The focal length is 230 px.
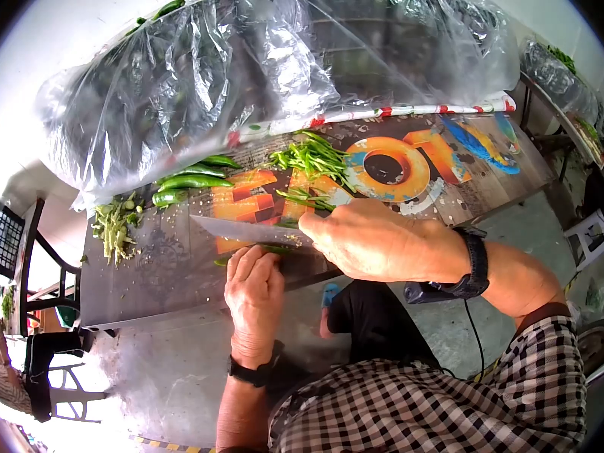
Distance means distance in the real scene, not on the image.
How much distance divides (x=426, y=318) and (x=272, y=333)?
90.6cm

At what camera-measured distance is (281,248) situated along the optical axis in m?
0.299

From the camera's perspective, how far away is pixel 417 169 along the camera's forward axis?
35.1cm

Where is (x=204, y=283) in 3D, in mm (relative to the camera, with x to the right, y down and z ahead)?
(-141, 81, 308)

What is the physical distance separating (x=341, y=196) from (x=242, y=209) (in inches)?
5.98

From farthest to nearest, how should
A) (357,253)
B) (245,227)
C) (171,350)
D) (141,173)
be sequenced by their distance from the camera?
(171,350)
(141,173)
(245,227)
(357,253)

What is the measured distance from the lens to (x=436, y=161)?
1.162ft

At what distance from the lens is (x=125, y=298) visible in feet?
1.000

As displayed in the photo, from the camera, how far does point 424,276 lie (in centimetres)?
16.2

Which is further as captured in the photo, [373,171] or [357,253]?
[373,171]

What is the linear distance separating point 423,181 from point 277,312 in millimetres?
300

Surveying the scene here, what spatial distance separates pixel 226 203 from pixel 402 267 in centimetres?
28.7

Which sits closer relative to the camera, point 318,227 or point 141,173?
point 318,227

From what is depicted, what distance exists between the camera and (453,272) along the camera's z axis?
15.4 centimetres

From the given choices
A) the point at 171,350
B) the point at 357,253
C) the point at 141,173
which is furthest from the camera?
the point at 171,350

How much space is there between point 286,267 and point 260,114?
10.81 inches

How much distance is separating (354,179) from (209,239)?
0.797 feet

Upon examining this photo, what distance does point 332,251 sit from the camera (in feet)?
0.644

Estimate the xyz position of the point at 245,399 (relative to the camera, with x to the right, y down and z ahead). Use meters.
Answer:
(-0.072, 0.220, 0.229)

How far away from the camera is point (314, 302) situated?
3.260 feet

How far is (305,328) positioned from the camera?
916mm

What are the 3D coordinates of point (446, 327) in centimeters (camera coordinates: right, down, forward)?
(68.3, 46.8, 85.9)

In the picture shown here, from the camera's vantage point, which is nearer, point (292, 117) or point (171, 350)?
point (292, 117)
